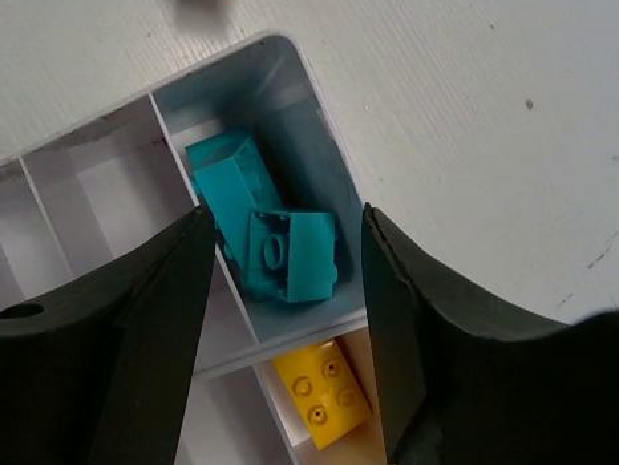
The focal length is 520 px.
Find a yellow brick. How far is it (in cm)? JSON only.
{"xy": [318, 393], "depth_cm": 24.8}
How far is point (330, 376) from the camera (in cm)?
24.9
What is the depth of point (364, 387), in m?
0.257
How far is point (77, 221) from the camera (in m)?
0.230
